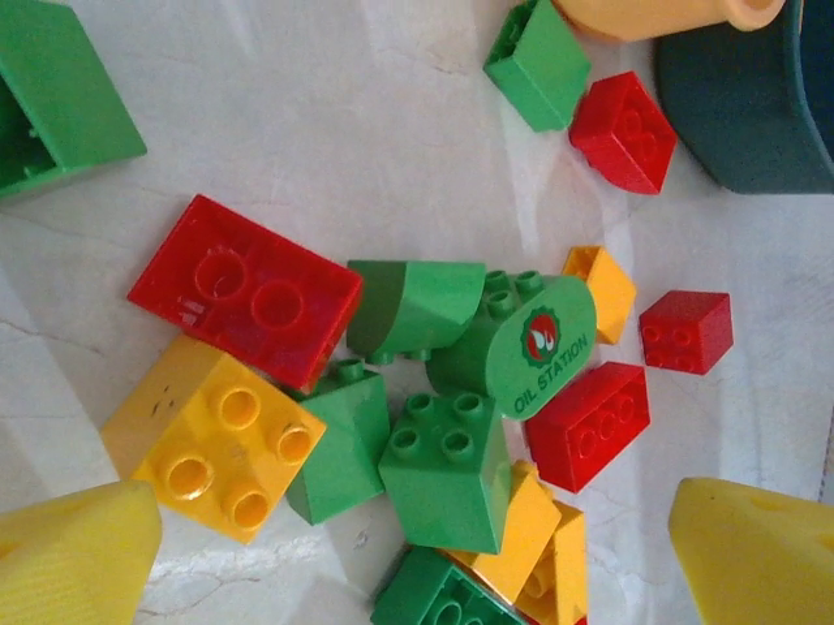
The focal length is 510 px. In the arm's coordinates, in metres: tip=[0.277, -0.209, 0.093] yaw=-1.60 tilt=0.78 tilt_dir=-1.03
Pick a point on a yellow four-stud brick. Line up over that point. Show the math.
Yellow four-stud brick: at (215, 436)
Where the gripper would land: (320, 459)
Error right in the image ~ -0.023 m
Error up in the image ~ 0.009 m
Image right, in the arm's axes = (cos(yaw), sin(yaw)) = (cos(-1.60), sin(-1.60)) = (-0.029, -1.000)
Image up, in the arm's axes = (-sin(yaw), cos(yaw)) = (1.000, -0.029)
Move = error right * image right + error up * image up = -0.023 * (-0.029, -1.000) + 0.009 * (1.000, -0.029) = (0.010, 0.023) m
Target = tip + move = (0.277, -0.209) + (0.010, 0.023) = (0.287, -0.186) m
Length of the move = sqrt(0.010**2 + 0.023**2) = 0.025 m
Lined up to begin with (within 0.02 m)? 0.025 >= 0.02, so no
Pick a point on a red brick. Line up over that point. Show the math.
Red brick: at (249, 293)
Where the gripper would land: (320, 459)
Error right in the image ~ -0.008 m
Error up in the image ~ 0.039 m
Image right, in the arm's axes = (cos(yaw), sin(yaw)) = (cos(-1.60), sin(-1.60)) = (-0.029, -1.000)
Image up, in the arm's axes = (-sin(yaw), cos(yaw)) = (1.000, -0.029)
Move = error right * image right + error up * image up = -0.008 * (-0.029, -1.000) + 0.039 * (1.000, -0.029) = (0.039, 0.007) m
Target = tip + move = (0.277, -0.209) + (0.039, 0.007) = (0.316, -0.202) m
Length of the move = sqrt(0.039**2 + 0.007**2) = 0.040 m
Lined up to begin with (within 0.02 m)? 0.040 >= 0.02, so no
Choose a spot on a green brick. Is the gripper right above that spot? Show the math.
Green brick: at (443, 470)
Where the gripper would land: (320, 459)
Error right in the image ~ 0.038 m
Error up in the image ~ -0.012 m
Image right, in the arm's axes = (cos(yaw), sin(yaw)) = (cos(-1.60), sin(-1.60)) = (-0.029, -1.000)
Image up, in the arm's axes = (-sin(yaw), cos(yaw)) = (1.000, -0.029)
Move = error right * image right + error up * image up = 0.038 * (-0.029, -1.000) + (-0.012) * (1.000, -0.029) = (-0.013, -0.038) m
Target = tip + move = (0.277, -0.209) + (-0.013, -0.038) = (0.264, -0.247) m
Length of the move = sqrt((-0.013)**2 + (-0.038)**2) = 0.040 m
Lined up (within 0.02 m)? 0.040 >= 0.02, so no
